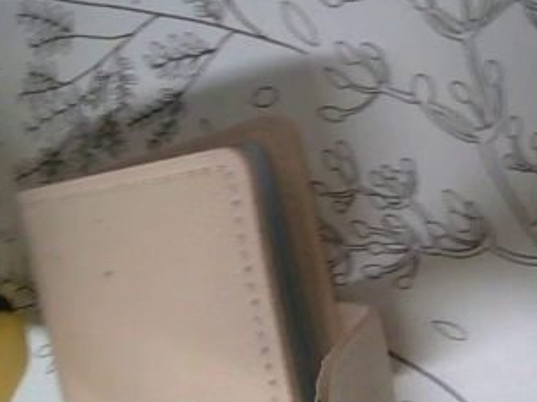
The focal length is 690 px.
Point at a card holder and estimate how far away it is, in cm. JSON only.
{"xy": [198, 328], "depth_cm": 12.9}
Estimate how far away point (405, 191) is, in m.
0.138
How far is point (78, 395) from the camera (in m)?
0.152
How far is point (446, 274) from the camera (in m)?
0.137
